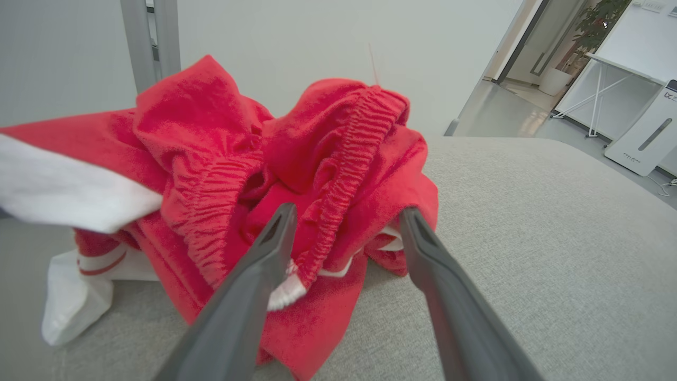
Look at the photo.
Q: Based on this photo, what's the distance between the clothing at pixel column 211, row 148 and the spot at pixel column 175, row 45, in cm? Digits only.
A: 49.6
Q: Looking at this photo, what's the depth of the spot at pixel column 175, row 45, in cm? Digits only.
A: 46.7
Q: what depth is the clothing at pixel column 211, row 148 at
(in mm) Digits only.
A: 115
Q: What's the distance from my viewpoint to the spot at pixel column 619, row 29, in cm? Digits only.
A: 232.3
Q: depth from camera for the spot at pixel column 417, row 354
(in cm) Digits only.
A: 16.0
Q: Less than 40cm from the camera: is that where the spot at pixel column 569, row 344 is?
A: yes
